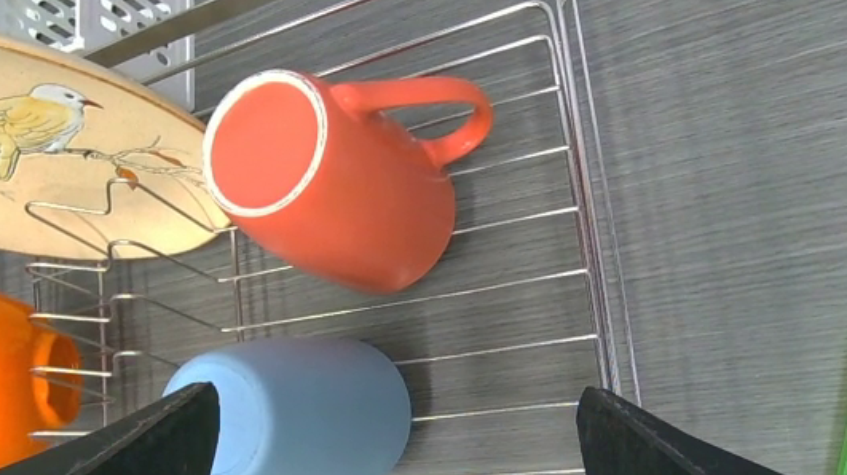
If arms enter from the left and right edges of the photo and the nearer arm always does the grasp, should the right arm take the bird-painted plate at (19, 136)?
no

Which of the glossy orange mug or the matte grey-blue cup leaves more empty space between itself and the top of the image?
the matte grey-blue cup

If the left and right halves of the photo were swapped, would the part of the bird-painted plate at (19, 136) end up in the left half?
no

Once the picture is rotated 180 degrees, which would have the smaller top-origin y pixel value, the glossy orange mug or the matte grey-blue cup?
the matte grey-blue cup

